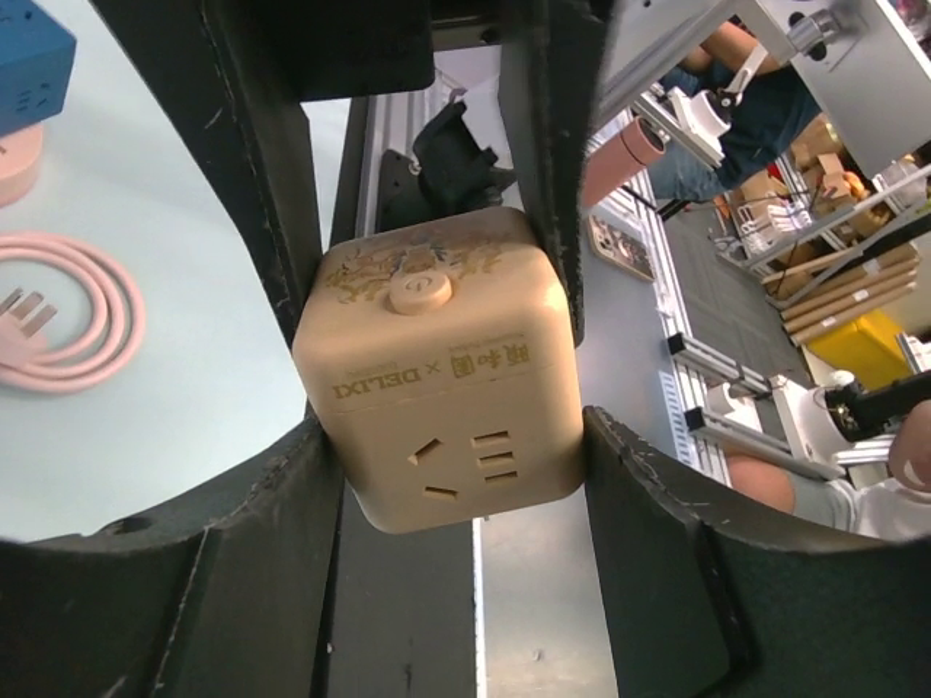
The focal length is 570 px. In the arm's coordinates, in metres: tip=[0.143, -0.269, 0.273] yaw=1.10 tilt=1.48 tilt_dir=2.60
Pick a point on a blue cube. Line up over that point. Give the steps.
Blue cube: at (37, 47)
Spot straight below the gripper: (463, 420)
Error right in the picture: about -0.170 m
Error up in the picture: about 0.254 m
Picture right, in the arm's axes = (cos(yaw), sin(yaw)) = (cos(1.10), sin(1.10)) = (0.454, 0.891)
Picture up, in the arm's axes = (-sin(yaw), cos(yaw)) = (-0.891, 0.454)
Move = error right * picture right + error up * picture up = -0.170 * (0.454, 0.891) + 0.254 * (-0.891, 0.454) = (-0.303, -0.036) m
New position = tip + move = (0.143, -0.269) + (-0.303, -0.036) = (-0.160, -0.305) m
Length of the move = sqrt((-0.303)^2 + (-0.036)^2) = 0.305 m
Already lined up (within 0.02 m)? 0.305 >= 0.02, so no
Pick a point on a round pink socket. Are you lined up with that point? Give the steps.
Round pink socket: at (26, 149)
Spot straight below the gripper: (463, 420)
Error right in the picture: about -0.164 m
Error up in the picture: about 0.234 m
Picture right, in the arm's axes = (cos(yaw), sin(yaw)) = (cos(1.10), sin(1.10)) = (0.454, 0.891)
Picture up, in the arm's axes = (-sin(yaw), cos(yaw)) = (-0.891, 0.454)
Move = error right * picture right + error up * picture up = -0.164 * (0.454, 0.891) + 0.234 * (-0.891, 0.454) = (-0.283, -0.040) m
New position = tip + move = (0.143, -0.269) + (-0.283, -0.040) = (-0.140, -0.309) m
Length of the move = sqrt((-0.283)^2 + (-0.040)^2) = 0.286 m
Lined up (within 0.02 m)? 0.286 >= 0.02, so no
